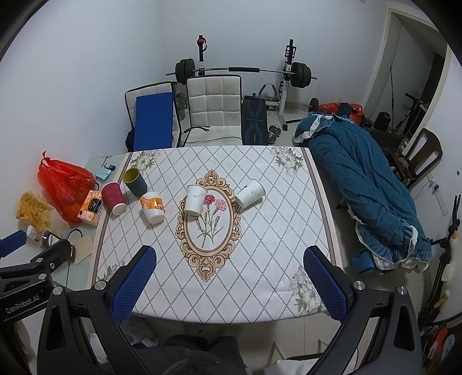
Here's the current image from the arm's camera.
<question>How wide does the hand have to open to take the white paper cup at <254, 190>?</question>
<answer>Approx. 5.8 centimeters.</answer>
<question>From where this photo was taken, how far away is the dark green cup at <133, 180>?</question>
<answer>Approx. 55.5 centimeters.</answer>
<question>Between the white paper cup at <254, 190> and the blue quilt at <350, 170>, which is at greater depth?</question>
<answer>The blue quilt.</answer>
